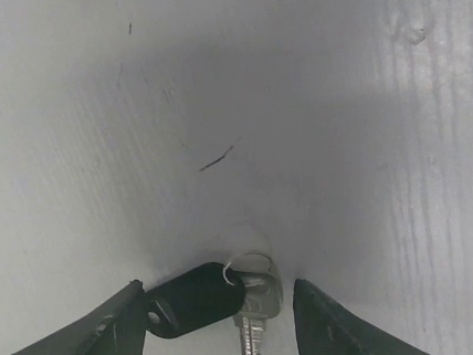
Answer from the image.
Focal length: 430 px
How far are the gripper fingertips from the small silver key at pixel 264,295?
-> 18 mm
